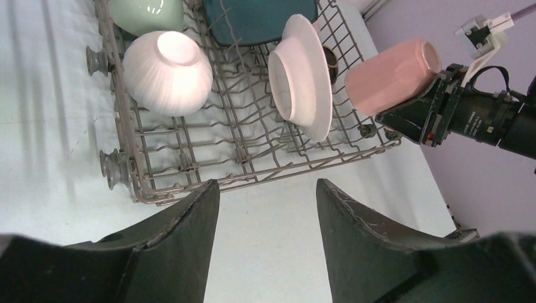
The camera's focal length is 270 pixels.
Is the gripper more to the left than the dish rack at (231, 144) is? Answer: No.
camera to the dish rack distance pls
(Unit: cm) Answer: 40.9
